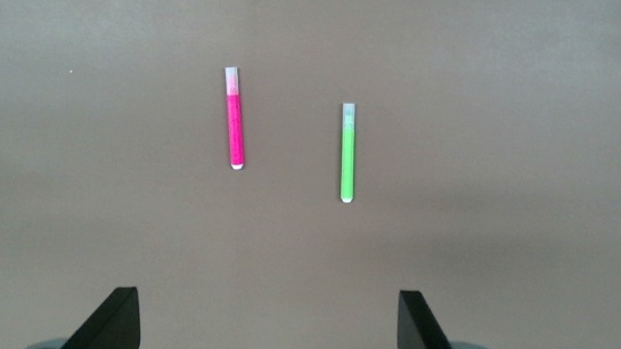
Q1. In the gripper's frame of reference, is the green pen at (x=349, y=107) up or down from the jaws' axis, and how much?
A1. Up: 54 millimeters.

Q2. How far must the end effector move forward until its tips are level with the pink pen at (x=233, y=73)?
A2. 422 millimeters.

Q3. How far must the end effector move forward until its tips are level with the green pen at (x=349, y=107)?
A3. 424 millimeters.

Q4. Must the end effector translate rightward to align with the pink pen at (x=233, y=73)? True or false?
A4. False.

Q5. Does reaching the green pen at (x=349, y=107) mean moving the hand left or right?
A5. Right.

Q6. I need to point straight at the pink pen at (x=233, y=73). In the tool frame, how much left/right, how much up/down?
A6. Left: 75 millimeters / up: 99 millimeters.

